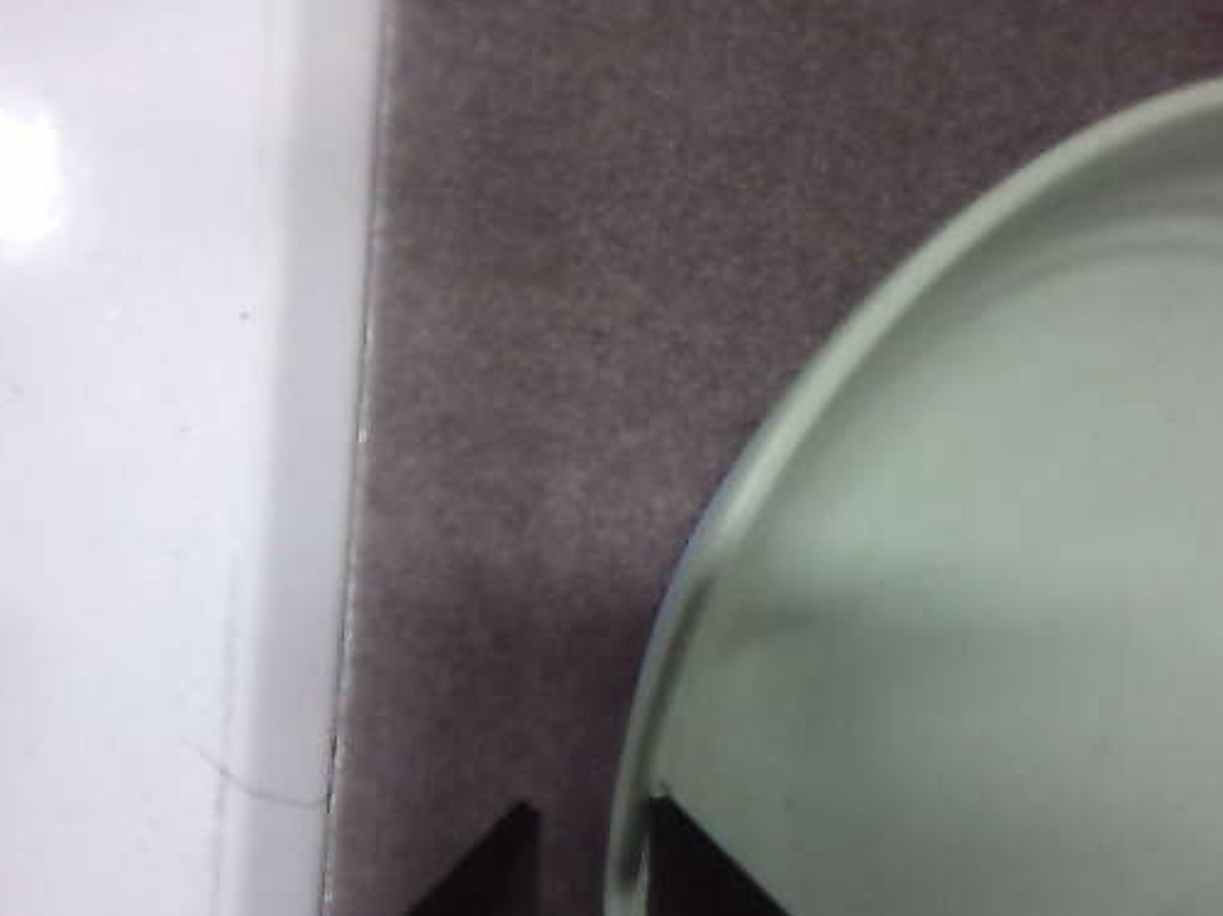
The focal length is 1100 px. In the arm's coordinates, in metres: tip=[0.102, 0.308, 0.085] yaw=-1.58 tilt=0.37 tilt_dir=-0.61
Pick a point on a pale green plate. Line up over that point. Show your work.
Pale green plate: at (997, 677)
Going straight down, the gripper lands at: (517, 730)
Error right in the image ≈ 0.068 m
Error up in the image ≈ 0.013 m
Image right, in the arm's axes = (cos(yaw), sin(yaw)) = (cos(-1.58), sin(-1.58)) = (-0.009, -1.000)
Image up, in the arm's axes = (-sin(yaw), cos(yaw)) = (1.000, -0.009)
Move = error right × image right + error up × image up = 0.068 × (-0.009, -1.000) + 0.013 × (1.000, -0.009) = (0.012, -0.068) m
Goal = tip + move = (0.102, 0.308) + (0.012, -0.068) = (0.114, 0.240) m
Distance to move = √(0.012² + (-0.068)²) = 0.069 m
Lined up already (within 0.02 m)? 0.069 ≥ 0.02, so no
